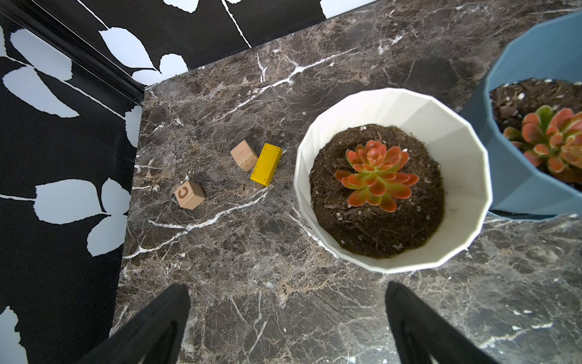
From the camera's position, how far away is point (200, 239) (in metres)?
0.323

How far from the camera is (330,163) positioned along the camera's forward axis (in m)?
0.211

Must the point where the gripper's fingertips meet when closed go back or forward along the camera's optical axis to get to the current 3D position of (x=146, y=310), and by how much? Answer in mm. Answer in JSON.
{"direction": "back", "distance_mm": 21}

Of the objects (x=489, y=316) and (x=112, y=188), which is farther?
(x=112, y=188)

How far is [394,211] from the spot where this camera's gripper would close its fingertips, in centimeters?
11.6

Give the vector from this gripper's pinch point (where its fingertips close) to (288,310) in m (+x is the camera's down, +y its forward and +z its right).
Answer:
(0.110, 0.165, 0.003)

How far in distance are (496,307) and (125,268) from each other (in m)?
0.508

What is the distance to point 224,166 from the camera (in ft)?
1.142

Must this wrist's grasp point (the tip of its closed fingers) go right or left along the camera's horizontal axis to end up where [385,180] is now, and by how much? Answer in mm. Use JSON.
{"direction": "right", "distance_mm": 84}

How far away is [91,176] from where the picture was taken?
1.247 ft

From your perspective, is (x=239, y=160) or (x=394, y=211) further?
(x=239, y=160)

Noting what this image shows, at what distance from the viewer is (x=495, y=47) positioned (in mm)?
281

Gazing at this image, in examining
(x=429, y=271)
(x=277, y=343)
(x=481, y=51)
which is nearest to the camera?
(x=429, y=271)

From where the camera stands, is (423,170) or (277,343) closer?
(423,170)

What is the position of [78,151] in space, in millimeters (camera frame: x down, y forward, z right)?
(-42, 369, -375)

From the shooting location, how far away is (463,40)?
29.5 cm

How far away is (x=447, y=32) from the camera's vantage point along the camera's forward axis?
305 mm

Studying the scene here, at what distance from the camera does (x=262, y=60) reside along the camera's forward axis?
1.284ft

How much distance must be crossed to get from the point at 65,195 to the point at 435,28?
2.113ft

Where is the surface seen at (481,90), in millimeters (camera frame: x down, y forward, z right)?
(-62, 156, 150)

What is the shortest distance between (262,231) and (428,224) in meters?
0.203

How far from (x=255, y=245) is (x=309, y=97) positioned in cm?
23.7

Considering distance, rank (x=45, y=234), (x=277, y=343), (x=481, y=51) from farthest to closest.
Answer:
(x=45, y=234)
(x=481, y=51)
(x=277, y=343)

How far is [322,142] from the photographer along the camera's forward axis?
21.3 cm

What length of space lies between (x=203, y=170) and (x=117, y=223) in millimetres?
223

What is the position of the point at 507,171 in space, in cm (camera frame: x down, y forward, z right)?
(-0.3, 14.9, 16.3)

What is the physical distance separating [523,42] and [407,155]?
0.375ft
